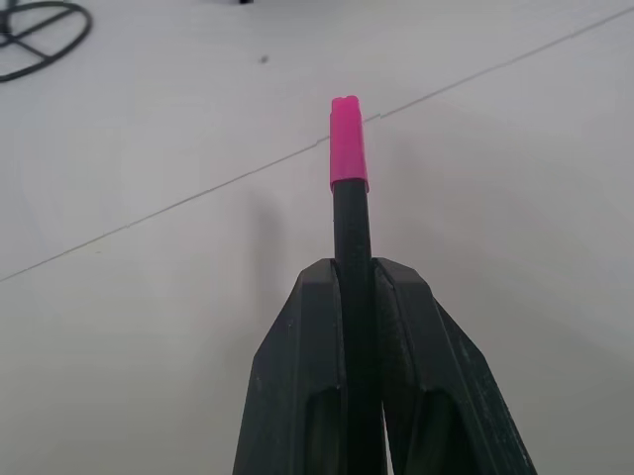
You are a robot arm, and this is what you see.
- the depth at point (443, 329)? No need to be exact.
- 7 centimetres
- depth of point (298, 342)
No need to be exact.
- 6 centimetres
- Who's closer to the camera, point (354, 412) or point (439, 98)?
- point (354, 412)
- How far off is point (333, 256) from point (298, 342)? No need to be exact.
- 10 centimetres
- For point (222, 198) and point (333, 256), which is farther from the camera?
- point (222, 198)
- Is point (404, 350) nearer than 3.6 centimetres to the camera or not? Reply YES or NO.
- NO
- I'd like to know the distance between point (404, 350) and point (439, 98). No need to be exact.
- 19 centimetres
